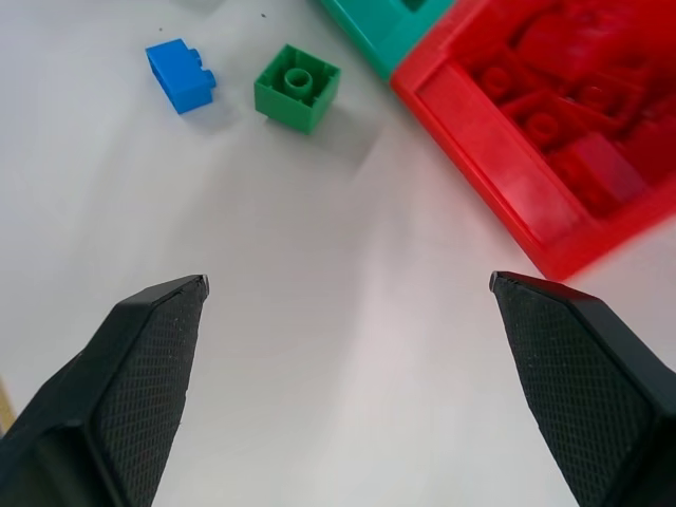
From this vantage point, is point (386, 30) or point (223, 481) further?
point (386, 30)

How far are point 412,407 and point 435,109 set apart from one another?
13.4 cm

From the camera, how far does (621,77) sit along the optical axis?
0.679 feet

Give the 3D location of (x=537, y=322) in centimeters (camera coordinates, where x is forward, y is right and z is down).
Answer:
(8.4, 4.1, 1.4)

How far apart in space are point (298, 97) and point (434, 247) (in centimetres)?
9.9

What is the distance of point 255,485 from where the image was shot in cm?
15.4

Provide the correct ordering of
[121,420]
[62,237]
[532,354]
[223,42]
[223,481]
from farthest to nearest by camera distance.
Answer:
[223,42], [62,237], [223,481], [532,354], [121,420]

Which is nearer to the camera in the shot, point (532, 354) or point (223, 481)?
point (532, 354)

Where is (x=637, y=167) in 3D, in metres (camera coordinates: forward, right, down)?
(0.181, 0.133, -0.037)

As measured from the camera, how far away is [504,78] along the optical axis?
0.661ft

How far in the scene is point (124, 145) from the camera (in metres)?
0.21

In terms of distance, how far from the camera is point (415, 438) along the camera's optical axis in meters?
0.17

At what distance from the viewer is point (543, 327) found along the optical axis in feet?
0.27

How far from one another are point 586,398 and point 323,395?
0.12 meters

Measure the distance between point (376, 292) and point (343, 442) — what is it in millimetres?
65

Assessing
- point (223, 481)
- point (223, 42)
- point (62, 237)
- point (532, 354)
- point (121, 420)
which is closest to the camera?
point (121, 420)

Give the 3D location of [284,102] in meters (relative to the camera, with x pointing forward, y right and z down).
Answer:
(0.202, -0.023, -0.072)

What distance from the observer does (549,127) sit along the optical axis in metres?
0.19

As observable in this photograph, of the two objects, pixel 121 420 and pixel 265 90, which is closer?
pixel 121 420

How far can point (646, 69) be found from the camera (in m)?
0.21

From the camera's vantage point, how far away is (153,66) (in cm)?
20.8

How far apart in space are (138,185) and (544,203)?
185 millimetres

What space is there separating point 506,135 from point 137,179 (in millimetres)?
172
